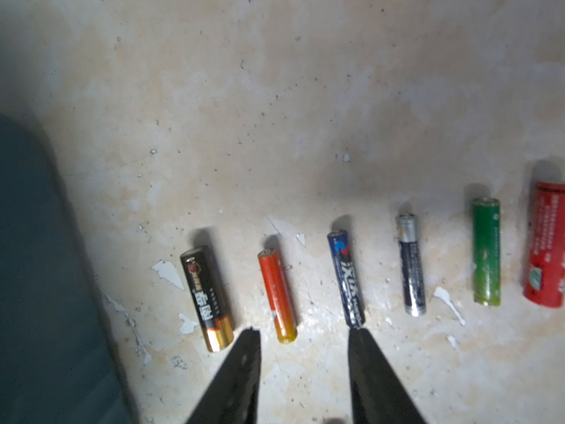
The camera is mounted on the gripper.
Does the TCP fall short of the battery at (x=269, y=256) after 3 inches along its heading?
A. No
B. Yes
A. No
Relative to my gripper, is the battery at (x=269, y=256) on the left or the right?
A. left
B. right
A. left
